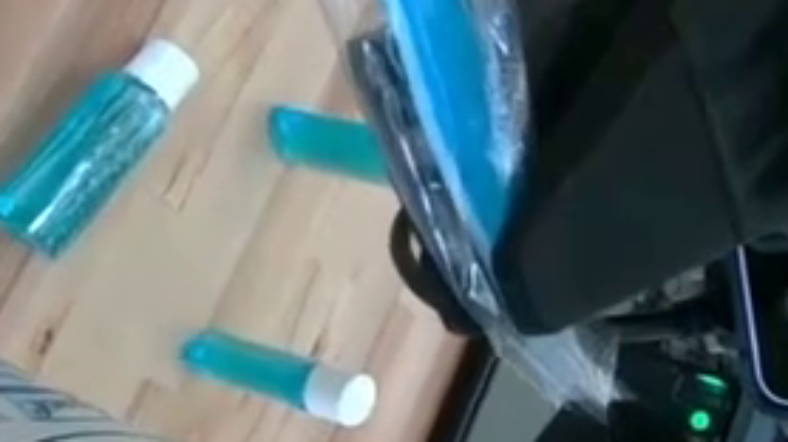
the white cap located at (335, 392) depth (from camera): 0.379 m
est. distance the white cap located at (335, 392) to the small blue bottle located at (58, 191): 0.129 m
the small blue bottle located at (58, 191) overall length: 0.091 m
